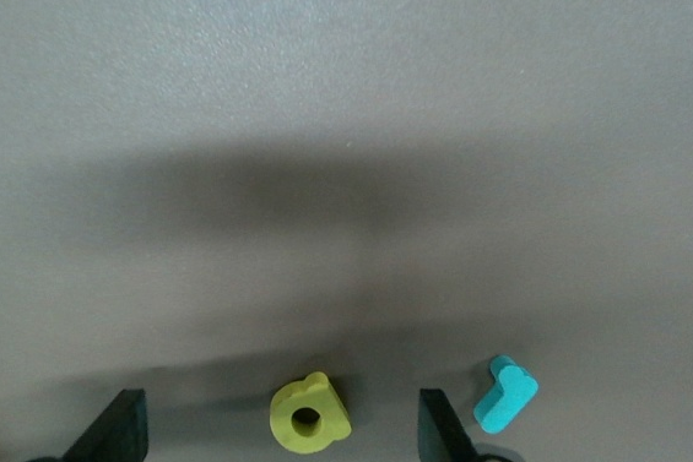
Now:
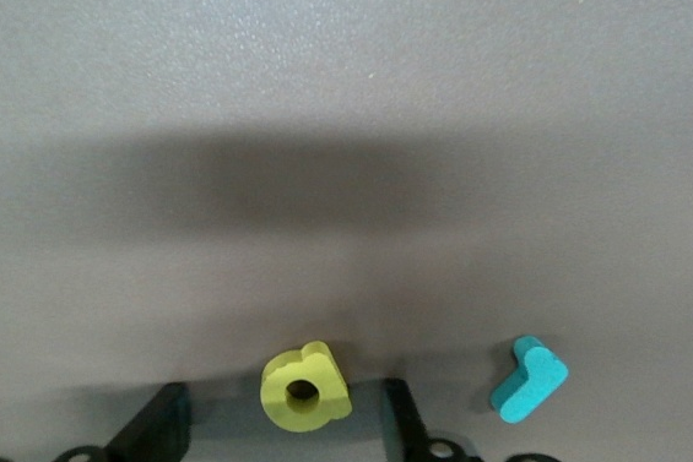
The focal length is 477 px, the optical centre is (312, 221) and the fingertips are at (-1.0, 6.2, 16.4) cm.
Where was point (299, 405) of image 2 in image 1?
[304, 429]
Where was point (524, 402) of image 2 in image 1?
[501, 415]
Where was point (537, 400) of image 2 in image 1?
[513, 412]
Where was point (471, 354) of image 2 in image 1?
[454, 372]
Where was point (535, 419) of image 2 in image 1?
[512, 429]
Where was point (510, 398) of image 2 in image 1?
[490, 412]
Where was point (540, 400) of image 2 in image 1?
[515, 412]
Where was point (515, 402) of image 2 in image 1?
[494, 415]
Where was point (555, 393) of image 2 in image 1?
[527, 406]
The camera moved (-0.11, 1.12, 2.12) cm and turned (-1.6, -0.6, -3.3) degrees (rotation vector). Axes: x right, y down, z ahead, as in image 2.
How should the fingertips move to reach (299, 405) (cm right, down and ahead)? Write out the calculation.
In image 1: (304, 429)
Lens distortion: small
With the camera's turn undone = (304, 429) rotated by (1.6, 0.6, 3.3) degrees = (298, 413)
Parallax in y = 413 − 405 = 8 px, too small to triangulate
Depth ≈ 14.6 cm
Right of the camera = (x − centre x) × depth ÷ focal length = (299 − 312) × 14.6 ÷ 477 = -0.4 cm
Down from the camera = (y − centre y) × depth ÷ focal length = (405 − 221) × 14.6 ÷ 477 = 5.6 cm
Offset = (right, down, depth) − fingertips = (-0.4, 5.6, 14.6) − (-1.0, 6.2, 16.4) = (0.6, -0.6, -1.8) cm
Is that point where the fingertips would close? yes
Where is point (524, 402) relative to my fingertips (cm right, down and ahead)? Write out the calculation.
In image 1: (501, 415)
Lens distortion: small
With the camera's turn undone = (501, 415) rotated by (1.6, 0.6, 3.3) degrees = (494, 411)
Parallax in x = 494 − 524 = -30 px
Pixels from centre = 494 − 312 = 182 px
Depth = (focal length × move right − pixels from centre × move ahead) ÷ parallax = (477 × (-0.11) − 182 × 2.12) ÷ (-30) = (-52.47 − 385.84) ÷ (-30) = -438.31 ÷ (-30) = 14.6 cm
Right of the camera = (x − centre x) × depth ÷ focal length = (524 − 312) × 14.6 ÷ 477 = 6.5 cm
Down from the camera = (y − centre y) × depth ÷ focal length = (402 − 221) × 14.6 ÷ 477 = 5.5 cm
Offset = (right, down, depth) − fingertips = (6.5, 5.5, 14.6) − (-1.0, 6.2, 16.4) = (7.5, -0.7, -1.8) cm
Is that point where the fingertips would close? no
